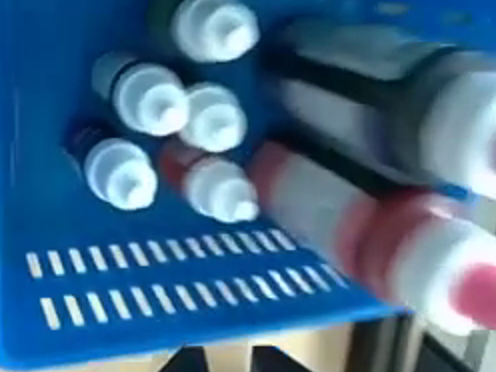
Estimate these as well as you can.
Question: If this image were displayed mirrored, would the part of the blue slotted plastic bin at (111, 283) show up on the right or left half?
Answer: right

Question: If the blue slotted plastic bin at (111, 283) were slid straight up to the top edge of the photo, would it still be in the right half?
Answer: no

